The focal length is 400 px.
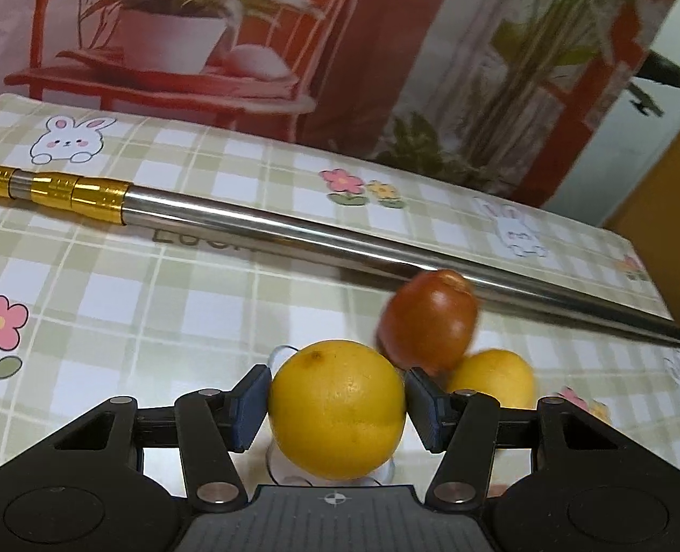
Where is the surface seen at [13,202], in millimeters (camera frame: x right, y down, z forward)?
(-237, -54, 217)

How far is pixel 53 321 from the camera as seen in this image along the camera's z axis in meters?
0.184

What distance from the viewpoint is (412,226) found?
345mm

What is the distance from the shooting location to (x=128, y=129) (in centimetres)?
31.2

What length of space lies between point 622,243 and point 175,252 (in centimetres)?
61.7

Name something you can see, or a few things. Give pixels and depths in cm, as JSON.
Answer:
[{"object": "red-brown fruit", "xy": [427, 325], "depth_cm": 22.0}, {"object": "yellow citrus fruit", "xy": [338, 408], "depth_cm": 11.8}, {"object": "long metal pole", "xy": [344, 244], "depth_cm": 26.5}, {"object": "tablecloth", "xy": [75, 293], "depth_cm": 20.0}]

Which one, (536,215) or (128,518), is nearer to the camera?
(128,518)

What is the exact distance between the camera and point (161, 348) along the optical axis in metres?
0.201

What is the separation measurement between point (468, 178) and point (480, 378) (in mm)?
516

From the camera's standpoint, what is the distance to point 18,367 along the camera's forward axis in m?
0.160

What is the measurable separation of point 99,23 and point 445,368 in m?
0.528

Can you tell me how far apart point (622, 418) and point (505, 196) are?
483mm

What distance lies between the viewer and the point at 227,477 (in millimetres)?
65

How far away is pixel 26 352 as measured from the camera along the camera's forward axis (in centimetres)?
16.7

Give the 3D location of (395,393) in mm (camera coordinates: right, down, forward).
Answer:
(18, 38, 127)

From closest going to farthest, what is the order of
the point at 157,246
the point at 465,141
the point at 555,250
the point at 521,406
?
the point at 521,406, the point at 157,246, the point at 555,250, the point at 465,141

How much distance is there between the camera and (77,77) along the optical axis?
1.324ft

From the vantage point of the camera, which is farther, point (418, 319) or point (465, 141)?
point (465, 141)
